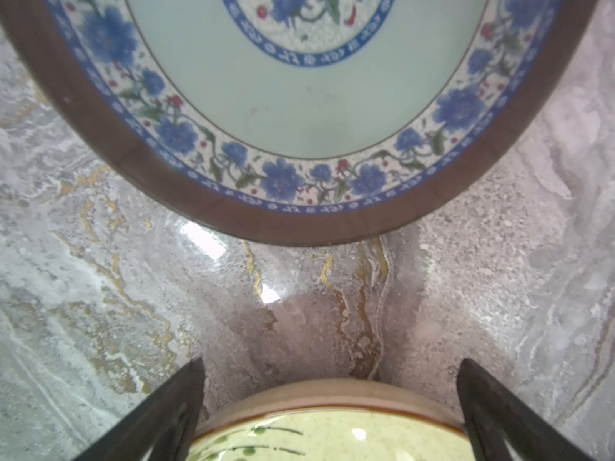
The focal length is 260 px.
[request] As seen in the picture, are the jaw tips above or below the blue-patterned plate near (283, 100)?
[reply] In the picture, the jaw tips are below the blue-patterned plate near (283, 100).
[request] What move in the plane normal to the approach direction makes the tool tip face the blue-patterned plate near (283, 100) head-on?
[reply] The end effector points straight at the blue-patterned plate near (283, 100) after shifting 1.4 cm left and 8.4 cm up.
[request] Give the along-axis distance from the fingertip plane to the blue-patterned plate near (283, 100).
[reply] The forward offset of the blue-patterned plate near (283, 100) from the gripper's fingertips along the gripper's pointing direction is 3.1 cm.
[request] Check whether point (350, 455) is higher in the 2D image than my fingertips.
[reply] No.
